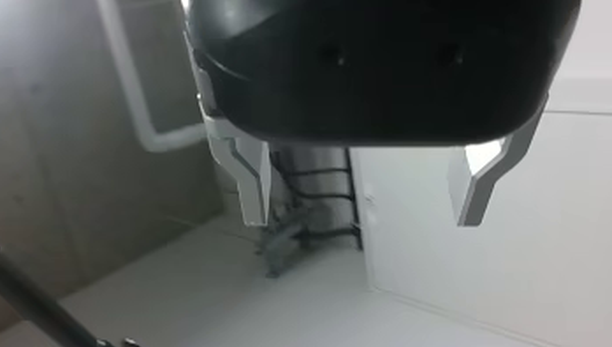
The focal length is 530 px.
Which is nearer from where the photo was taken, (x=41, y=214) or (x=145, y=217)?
(x=41, y=214)

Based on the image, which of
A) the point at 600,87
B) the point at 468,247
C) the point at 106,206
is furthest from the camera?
the point at 106,206

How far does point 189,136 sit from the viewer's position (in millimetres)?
1637

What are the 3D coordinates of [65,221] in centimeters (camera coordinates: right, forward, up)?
(-97.1, 219.7, -19.3)

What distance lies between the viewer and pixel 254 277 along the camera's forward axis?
2158 millimetres

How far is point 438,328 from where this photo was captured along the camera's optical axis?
1.69 m

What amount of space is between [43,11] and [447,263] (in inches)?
67.25

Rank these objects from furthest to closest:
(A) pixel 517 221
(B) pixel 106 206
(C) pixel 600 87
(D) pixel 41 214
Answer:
(B) pixel 106 206
(D) pixel 41 214
(A) pixel 517 221
(C) pixel 600 87

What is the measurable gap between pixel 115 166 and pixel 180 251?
1.580ft

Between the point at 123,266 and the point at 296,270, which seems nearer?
the point at 296,270

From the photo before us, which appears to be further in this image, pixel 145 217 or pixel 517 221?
pixel 145 217

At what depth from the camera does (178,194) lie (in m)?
2.57

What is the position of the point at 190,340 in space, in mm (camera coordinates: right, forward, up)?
(-391, 1829, -569)

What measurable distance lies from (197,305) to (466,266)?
1.01 m

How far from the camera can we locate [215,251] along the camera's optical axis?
7.962 ft

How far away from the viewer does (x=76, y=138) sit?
218.1 cm

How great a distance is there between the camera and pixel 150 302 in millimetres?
2101

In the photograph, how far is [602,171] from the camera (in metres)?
1.26

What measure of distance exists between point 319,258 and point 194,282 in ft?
1.70

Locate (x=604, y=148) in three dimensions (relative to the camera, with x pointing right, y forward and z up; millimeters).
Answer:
(695, 1236, 57)

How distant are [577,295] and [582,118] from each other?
0.49 metres

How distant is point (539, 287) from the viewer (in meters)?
1.48

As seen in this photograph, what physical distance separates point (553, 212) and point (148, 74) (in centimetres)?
162.2
